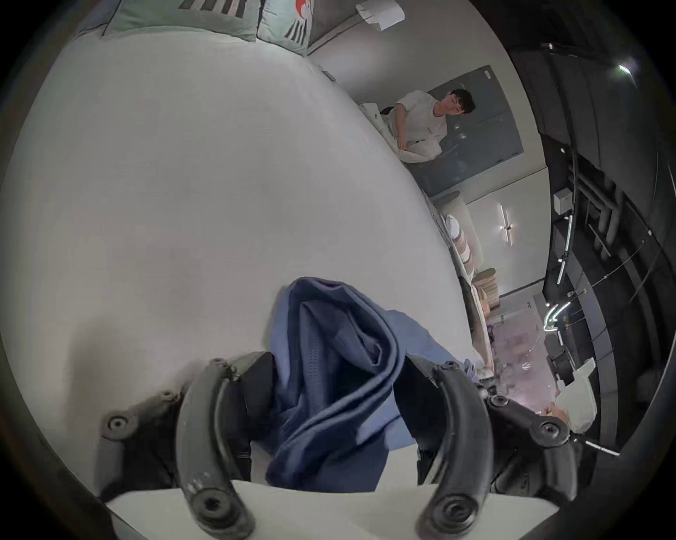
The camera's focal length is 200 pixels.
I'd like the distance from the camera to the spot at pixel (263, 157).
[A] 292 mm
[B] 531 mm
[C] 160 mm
[C]

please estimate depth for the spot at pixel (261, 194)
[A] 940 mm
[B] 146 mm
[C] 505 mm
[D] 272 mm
[B]

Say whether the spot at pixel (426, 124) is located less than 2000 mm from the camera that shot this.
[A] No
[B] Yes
[B]

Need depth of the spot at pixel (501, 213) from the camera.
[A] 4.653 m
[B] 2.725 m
[B]

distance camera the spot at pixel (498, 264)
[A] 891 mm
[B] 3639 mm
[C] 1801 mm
[B]

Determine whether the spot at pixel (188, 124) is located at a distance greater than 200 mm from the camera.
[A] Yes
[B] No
[B]

